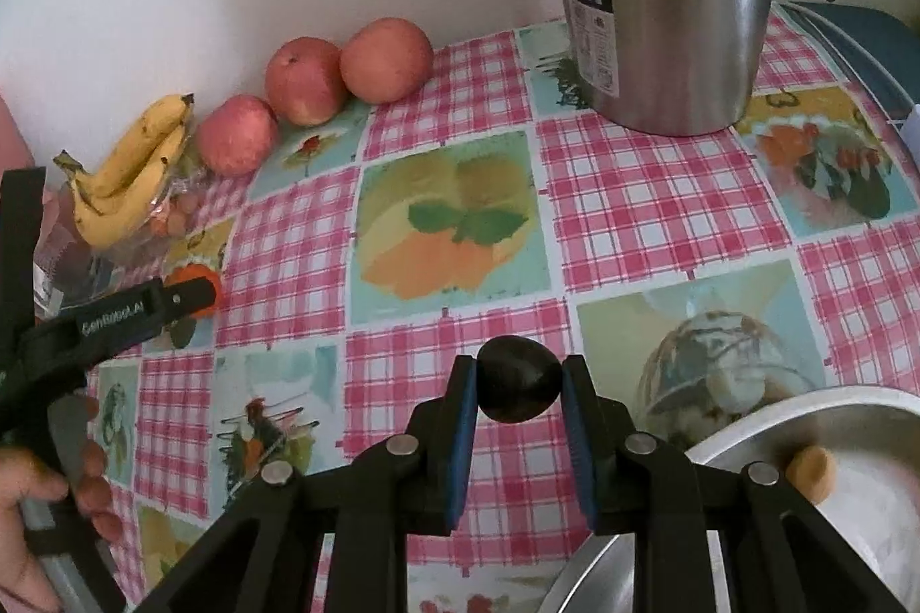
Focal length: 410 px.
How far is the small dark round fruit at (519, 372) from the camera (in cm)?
12.4
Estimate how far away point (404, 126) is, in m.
0.28
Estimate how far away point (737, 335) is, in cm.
16.9
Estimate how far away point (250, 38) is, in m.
0.28
